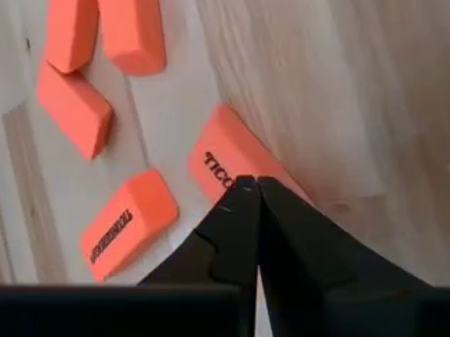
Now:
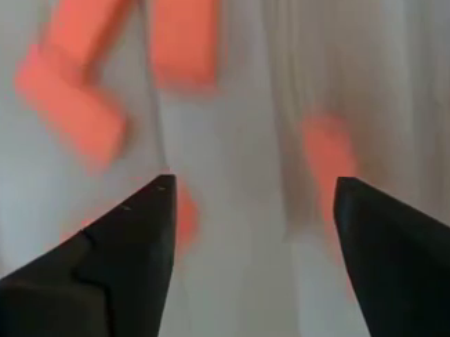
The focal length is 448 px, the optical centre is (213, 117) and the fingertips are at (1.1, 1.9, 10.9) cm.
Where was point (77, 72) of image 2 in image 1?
[68, 77]
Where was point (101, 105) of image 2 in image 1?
[85, 104]
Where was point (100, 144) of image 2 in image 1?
[87, 138]
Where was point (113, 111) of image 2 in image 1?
[94, 107]
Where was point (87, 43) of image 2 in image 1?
[70, 48]
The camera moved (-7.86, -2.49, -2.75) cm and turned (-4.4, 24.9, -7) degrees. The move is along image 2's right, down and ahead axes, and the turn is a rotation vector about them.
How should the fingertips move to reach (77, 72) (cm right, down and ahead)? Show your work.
Same point in image 1: (68, 77)
Lens distortion: small
With the camera's turn undone = (68, 77) rotated by (4.4, -24.9, 7) degrees = (-195, -13)
Shift in x = -195 - 77 = -272 px
Pixels from centre = -195 - 213 = -408 px
Depth = (focal length · move right - pixels from centre · move ahead) / shift = (448 · (-7.86) - (-408) · (-2.75)) / (-272) = (-3521.28 - 1122) / (-272) = -4643.28 / (-272) = 17.1 cm
Right of the camera = (x - centre x) · depth / focal length = (77 - 213) · 17.1 / 448 = -5.2 cm
Down from the camera = (y - centre y) · depth / focal length = (72 - 117) · 17.1 / 448 = -1.7 cm
From the fingertips = (right, down, depth) - fingertips = (-5.2, -1.7, 17.1) - (1.1, 1.9, 10.9) = (-6.3, -3.6, 6.2) cm
Between the fingers? no
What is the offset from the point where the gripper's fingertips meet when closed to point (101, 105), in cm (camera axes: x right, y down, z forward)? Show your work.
Same point in image 1: (85, 104)
Lens distortion: small
With the camera's turn undone = (85, 104) rotated by (4.4, -24.9, 7) degrees = (-170, 26)
Shift in x = -170 - 101 = -271 px
Pixels from centre = -170 - 213 = -383 px
Depth = (focal length · move right - pixels from centre · move ahead) / shift = (448 · (-7.86) - (-383) · (-2.75)) / (-271) = (-3521.28 - 1053.25) / (-271) = -4574.53 / (-271) = 16.9 cm
Right of the camera = (x - centre x) · depth / focal length = (101 - 213) · 16.9 / 448 = -4.2 cm
Down from the camera = (y - centre y) · depth / focal length = (105 - 117) · 16.9 / 448 = -0.5 cm
From the fingertips = (right, down, depth) - fingertips = (-4.2, -0.5, 16.9) - (1.1, 1.9, 10.9) = (-5.3, -2.4, 6.0) cm
Between the fingers? no
